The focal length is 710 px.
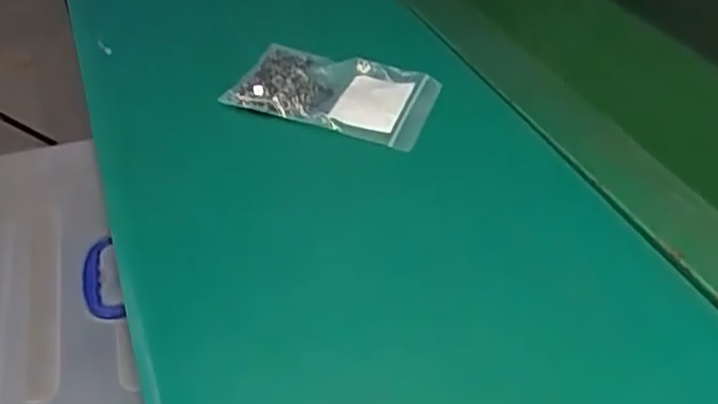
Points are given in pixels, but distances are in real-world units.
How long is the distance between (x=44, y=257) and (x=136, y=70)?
0.943 feet

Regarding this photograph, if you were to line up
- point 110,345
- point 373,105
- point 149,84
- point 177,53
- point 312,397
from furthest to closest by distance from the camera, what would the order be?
point 110,345 > point 149,84 > point 177,53 > point 312,397 > point 373,105

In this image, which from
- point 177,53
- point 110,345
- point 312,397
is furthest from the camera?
point 110,345

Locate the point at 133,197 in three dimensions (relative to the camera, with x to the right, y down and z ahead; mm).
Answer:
(-389, -8, 1231)

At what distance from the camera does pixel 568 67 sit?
1153mm

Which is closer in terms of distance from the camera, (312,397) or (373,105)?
(373,105)

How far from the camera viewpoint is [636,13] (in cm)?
103.8

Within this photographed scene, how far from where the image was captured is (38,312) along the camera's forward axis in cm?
88.1

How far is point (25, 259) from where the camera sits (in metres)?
1.01

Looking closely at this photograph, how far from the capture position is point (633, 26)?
103.2 cm

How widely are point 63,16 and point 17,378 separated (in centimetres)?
92.3

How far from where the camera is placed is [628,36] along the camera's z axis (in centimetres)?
105.1

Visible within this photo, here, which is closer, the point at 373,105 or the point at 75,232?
the point at 373,105

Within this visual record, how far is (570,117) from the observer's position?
1210mm

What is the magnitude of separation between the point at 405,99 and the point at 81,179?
0.64m

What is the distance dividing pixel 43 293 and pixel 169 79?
325mm

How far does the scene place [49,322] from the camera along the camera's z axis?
0.83 m

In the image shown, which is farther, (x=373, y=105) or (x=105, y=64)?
(x=105, y=64)

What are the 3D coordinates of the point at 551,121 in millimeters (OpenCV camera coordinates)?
(331, -139, 1228)

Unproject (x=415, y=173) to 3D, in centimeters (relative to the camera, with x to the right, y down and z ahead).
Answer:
(4.3, -2.2, 54.9)

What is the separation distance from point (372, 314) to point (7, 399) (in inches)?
17.12

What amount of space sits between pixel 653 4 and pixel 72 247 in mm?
908

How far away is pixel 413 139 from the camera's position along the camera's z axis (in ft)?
1.76
